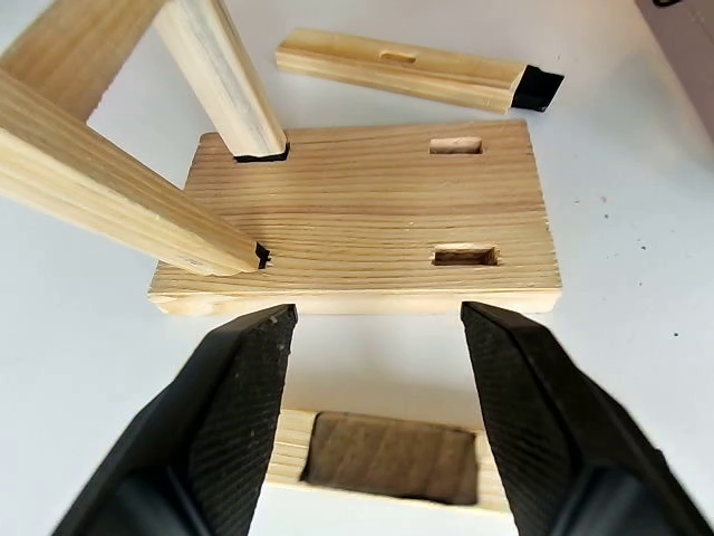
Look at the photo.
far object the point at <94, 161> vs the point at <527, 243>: The point at <527, 243>.
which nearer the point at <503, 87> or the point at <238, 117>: The point at <238, 117>.
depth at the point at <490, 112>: 26.7cm.
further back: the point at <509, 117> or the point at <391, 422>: The point at <509, 117>.
